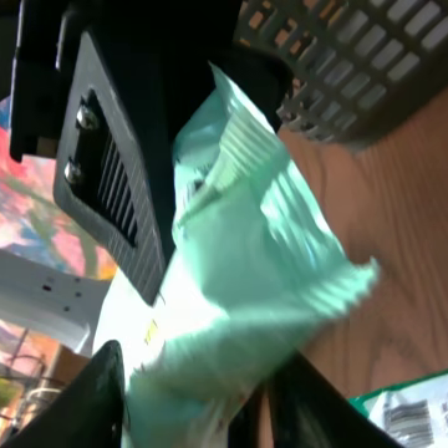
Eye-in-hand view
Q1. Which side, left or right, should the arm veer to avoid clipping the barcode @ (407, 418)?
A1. left

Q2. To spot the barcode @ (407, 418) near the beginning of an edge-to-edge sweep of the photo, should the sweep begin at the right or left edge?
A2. right

